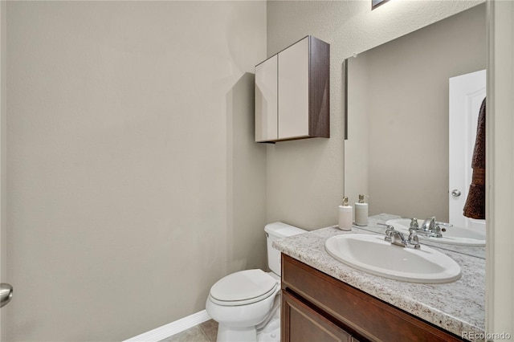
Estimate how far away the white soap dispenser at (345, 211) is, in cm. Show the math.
Edges: (346, 196), (345, 230)
Physical size ≈ 19.8 cm
Apparent size = sqrt((346 - 345)^2 + (230 - 196)^2) = 34 px
Focal length ≈ 220 px
Depth = focal length * physical size / apparent size = 220 * 19.8 / 34 = 128.1 cm
